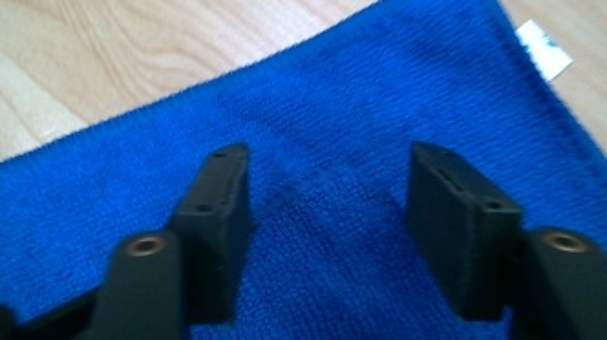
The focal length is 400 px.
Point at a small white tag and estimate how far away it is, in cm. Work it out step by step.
Position in the image: (551, 57)
Edges: (517, 28), (560, 71)
Apparent span = √((560 - 517)² + (71 - 28)²) = 61 px
Physical span ≈ 2.1 cm
Depth = focal length · physical span / apparent span = 400 · 2.1 / 61 = 13.8 cm
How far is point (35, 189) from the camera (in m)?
0.121
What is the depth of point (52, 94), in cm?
13.6
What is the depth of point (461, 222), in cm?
7.0
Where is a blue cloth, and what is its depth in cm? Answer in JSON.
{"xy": [417, 72], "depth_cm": 13.4}
